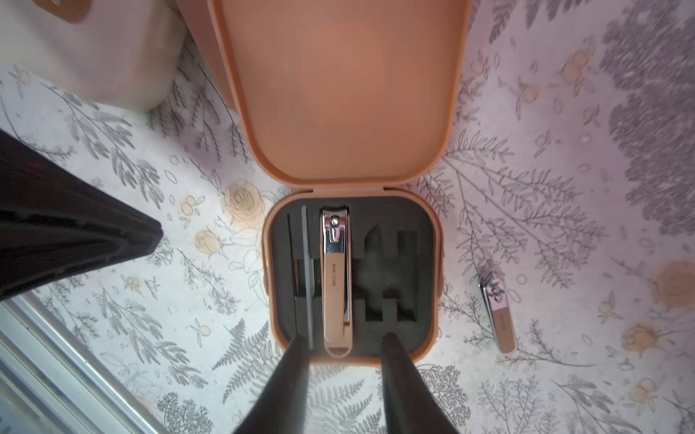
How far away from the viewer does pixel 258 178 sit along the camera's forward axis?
16.7 centimetres

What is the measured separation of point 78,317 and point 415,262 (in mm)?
266

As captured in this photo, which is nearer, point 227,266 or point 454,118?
point 454,118

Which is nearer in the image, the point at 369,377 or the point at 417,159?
the point at 417,159

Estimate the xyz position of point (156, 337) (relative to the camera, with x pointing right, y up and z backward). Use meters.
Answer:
(-0.147, -0.091, -0.192)

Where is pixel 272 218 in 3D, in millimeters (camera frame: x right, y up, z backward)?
(-43, -3, -149)

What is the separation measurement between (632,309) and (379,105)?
0.669ft

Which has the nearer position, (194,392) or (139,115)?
(139,115)

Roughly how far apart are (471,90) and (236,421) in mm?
283

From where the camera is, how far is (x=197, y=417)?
0.20 metres

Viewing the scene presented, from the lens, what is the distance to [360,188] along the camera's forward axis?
0.467 ft

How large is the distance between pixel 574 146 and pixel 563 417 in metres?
0.17

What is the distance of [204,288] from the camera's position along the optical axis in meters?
0.18

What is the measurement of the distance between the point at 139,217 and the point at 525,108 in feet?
0.69

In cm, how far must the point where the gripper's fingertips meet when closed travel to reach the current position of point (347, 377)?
10.8

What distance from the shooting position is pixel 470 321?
6.63 inches

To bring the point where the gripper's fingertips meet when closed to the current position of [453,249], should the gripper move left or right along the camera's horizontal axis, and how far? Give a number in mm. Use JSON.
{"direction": "right", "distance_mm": 73}

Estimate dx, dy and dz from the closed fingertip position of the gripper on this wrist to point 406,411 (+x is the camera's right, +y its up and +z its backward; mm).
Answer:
(16, 3, 33)

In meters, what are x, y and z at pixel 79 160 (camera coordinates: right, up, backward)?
(-0.191, 0.036, -0.176)

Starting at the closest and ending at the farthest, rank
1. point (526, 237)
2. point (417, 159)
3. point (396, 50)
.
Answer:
point (396, 50), point (417, 159), point (526, 237)

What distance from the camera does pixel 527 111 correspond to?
14.6 cm

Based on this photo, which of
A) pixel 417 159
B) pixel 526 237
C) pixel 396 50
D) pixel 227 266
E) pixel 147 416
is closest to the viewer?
pixel 396 50

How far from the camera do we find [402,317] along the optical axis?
0.16m

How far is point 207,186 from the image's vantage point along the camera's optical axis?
0.559 feet

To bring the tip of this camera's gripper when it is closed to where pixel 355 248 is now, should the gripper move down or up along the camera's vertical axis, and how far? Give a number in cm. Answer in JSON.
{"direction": "up", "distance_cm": 3.0}

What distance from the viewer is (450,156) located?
153 mm

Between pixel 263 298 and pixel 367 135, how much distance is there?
130 mm
